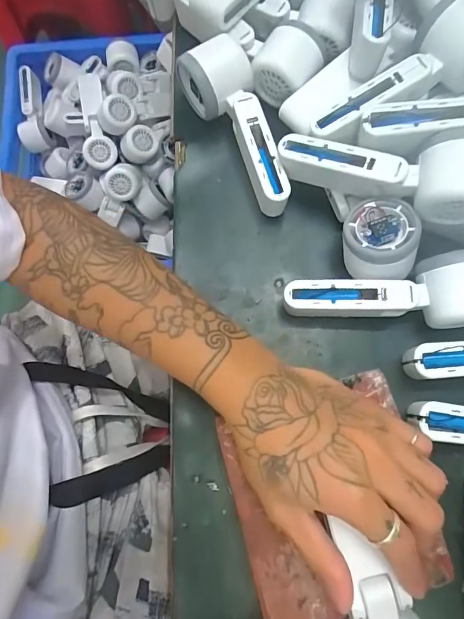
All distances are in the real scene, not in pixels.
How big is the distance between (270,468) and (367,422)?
66mm

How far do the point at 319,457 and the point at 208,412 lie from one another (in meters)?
0.14

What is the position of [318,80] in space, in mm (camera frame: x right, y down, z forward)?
(76, -199, 351)

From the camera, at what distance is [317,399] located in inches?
10.58

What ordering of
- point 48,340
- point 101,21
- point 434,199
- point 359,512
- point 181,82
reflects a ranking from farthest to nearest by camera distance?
1. point 101,21
2. point 48,340
3. point 181,82
4. point 434,199
5. point 359,512

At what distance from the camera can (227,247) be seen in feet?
1.26

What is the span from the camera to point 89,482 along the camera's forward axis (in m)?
0.43

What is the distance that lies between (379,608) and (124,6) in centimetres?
107.0

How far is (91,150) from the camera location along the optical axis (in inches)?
28.49

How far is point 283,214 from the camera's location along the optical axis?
0.37 metres

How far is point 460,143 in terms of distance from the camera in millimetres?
280

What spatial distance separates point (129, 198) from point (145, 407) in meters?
0.38

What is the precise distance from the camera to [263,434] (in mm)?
261

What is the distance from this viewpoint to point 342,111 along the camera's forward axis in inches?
12.58

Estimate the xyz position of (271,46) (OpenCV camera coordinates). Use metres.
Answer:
(0.035, -0.232, 0.356)

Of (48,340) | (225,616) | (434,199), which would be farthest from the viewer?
(48,340)

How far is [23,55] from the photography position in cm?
85.0

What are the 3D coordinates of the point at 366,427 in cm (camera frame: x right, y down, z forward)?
(8.2, 7.1, 25.6)

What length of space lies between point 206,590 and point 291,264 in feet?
0.86

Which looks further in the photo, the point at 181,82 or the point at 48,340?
the point at 48,340

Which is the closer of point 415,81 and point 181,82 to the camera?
point 415,81

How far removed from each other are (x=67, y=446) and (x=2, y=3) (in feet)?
3.17

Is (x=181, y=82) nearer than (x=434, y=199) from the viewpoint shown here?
No
